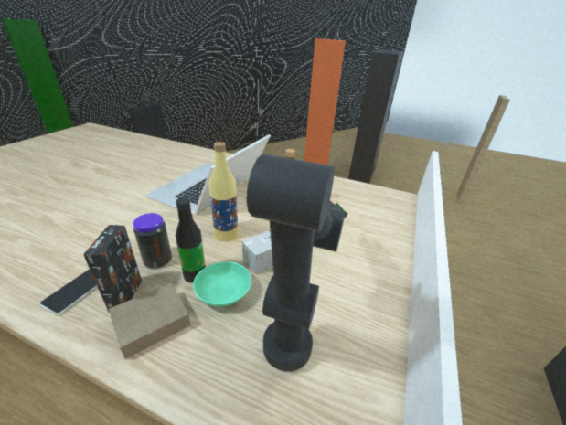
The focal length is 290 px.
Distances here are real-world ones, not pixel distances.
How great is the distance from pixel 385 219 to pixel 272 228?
77.6 cm

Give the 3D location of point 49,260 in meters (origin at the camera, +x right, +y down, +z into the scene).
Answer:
(-0.639, 0.133, 0.791)

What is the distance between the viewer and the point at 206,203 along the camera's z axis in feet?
3.33

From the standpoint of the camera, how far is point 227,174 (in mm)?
795

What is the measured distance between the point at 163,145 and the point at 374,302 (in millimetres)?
1330

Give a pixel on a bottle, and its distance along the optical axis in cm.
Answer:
(223, 197), 81.0 cm

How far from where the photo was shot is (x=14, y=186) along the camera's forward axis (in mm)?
1111

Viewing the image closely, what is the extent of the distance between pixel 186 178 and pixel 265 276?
644 millimetres

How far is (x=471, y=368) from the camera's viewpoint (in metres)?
1.47

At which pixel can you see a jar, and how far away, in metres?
(152, 239), 0.730 metres

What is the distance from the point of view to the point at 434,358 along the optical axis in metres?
0.43

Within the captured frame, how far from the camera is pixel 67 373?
1357 millimetres

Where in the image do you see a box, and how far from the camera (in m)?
[148, 319], 0.607 m

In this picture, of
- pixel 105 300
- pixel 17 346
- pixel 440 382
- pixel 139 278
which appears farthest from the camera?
pixel 17 346

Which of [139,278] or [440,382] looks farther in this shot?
[139,278]

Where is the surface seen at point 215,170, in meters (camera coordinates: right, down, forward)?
(-0.186, -0.115, 0.790)

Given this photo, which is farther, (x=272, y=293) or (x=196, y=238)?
(x=196, y=238)

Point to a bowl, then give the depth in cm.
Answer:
[222,283], 74.6 cm

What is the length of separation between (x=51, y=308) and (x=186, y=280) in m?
0.29

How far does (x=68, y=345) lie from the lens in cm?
59.2

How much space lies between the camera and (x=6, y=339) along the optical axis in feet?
4.86
